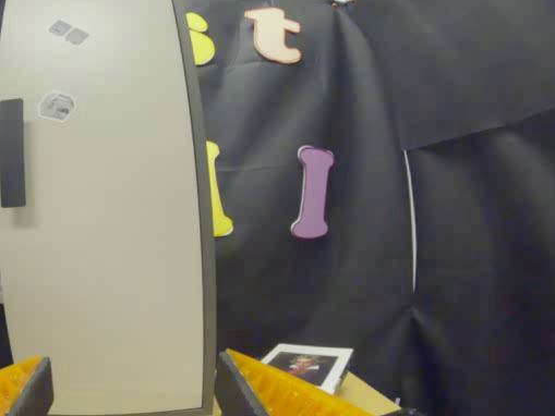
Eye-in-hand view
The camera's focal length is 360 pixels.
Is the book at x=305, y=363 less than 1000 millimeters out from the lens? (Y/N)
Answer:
Y
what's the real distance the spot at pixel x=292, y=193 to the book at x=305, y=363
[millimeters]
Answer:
564 millimeters
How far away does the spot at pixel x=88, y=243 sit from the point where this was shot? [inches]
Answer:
14.2 inches
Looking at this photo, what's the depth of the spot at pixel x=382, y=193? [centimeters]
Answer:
111.4 centimeters
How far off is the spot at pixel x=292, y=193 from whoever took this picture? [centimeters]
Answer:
103.7 centimeters
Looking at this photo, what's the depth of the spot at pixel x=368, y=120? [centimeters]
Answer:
111.9 centimeters
